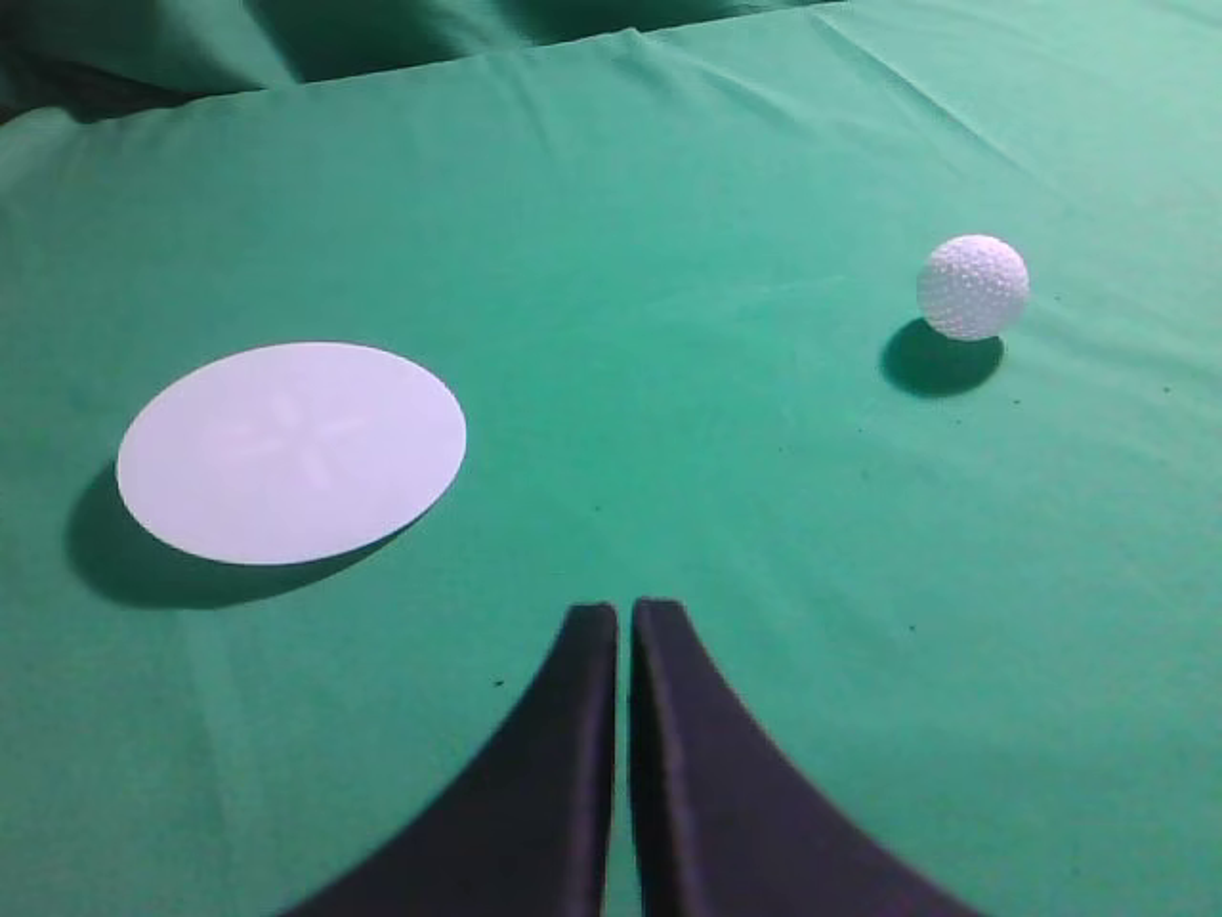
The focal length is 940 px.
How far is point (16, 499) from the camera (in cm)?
33.6
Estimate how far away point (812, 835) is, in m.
0.070
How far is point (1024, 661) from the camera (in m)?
0.259
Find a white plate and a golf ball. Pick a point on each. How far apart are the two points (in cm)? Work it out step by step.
White plate: at (291, 449), depth ≈ 33.8 cm
Golf ball: at (974, 285), depth ≈ 34.7 cm
Gap across the image ≈ 25.5 cm
Depth gap = 34.7 - 33.8 = 0.9 cm
Distance = √(gap across the image² + depth gap²) = √(25.5² + 0.9²) = 25.5 cm
